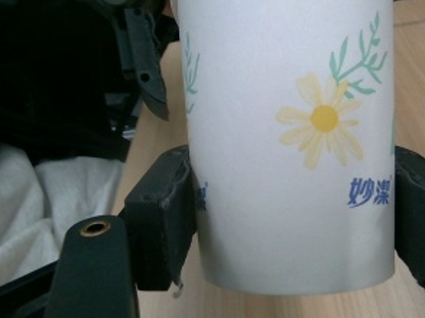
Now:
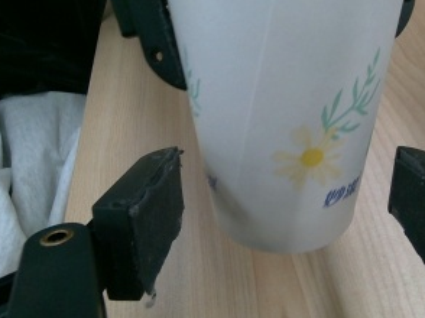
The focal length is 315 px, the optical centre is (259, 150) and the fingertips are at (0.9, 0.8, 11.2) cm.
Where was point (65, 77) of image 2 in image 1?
[91, 144]
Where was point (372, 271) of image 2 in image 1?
out of view
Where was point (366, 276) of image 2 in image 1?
out of view
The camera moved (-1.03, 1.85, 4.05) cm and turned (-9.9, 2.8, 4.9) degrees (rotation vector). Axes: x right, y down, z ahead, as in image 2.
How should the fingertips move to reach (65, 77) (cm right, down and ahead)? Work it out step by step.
Match in image 1: (91, 144)
Lens distortion: small
With the camera's turn undone = (91, 144) rotated by (9.9, -2.8, -4.9) degrees = (66, 104)
Shift in y = 104 − 77 = 27 px
Pixels from centre = 104 − 150 = -46 px
Depth = (focal length × move down − pixels from centre × move ahead) ÷ shift = (315 × 1.85 − (-46) × 4.05) ÷ 27 = (582.75 − (-186.3)) ÷ 27 = 769.05 ÷ 27 = 28.5 cm
Right of the camera ≈ -17.8 cm
Down from the camera ≈ -6.7 cm
From the fingertips = (right, down, depth) − fingertips = (-17.8, -6.7, 28.5) − (0.9, 0.8, 11.2) = (-18.7, -7.5, 17.3) cm
Between the fingers? no
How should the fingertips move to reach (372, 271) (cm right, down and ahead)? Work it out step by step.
Match in image 1: out of view, so can't triangulate
Depth ≈ 15.9 cm
Right of the camera = (x − centre x) × depth ÷ focal length = (372 − 259) × 15.9 ÷ 315 = 5.7 cm
Down from the camera = (y − centre y) × depth ÷ focal length = (271 − 150) × 15.9 ÷ 315 = 6.1 cm
From the fingertips = (right, down, depth) − fingertips = (5.7, 6.1, 15.9) − (0.9, 0.8, 11.2) = (4.8, 5.3, 4.7) cm
Between the fingers? no
